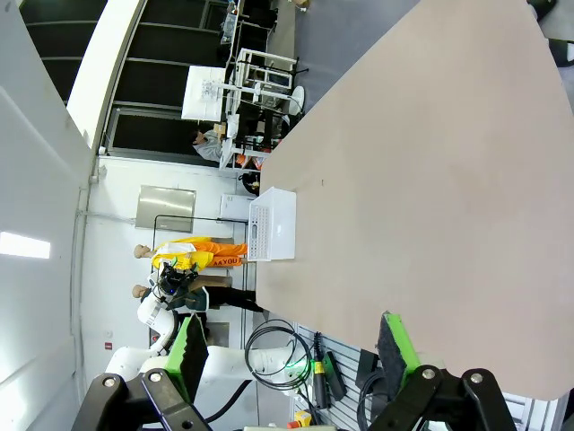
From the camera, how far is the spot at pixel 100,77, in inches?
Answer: 149 inches.
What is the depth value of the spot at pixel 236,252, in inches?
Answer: 154 inches.
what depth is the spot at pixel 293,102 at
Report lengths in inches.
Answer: 134 inches.
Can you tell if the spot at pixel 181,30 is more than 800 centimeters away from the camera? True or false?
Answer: False.
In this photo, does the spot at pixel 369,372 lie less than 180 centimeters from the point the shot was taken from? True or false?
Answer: True.
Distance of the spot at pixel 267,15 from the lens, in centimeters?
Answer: 464 centimeters.
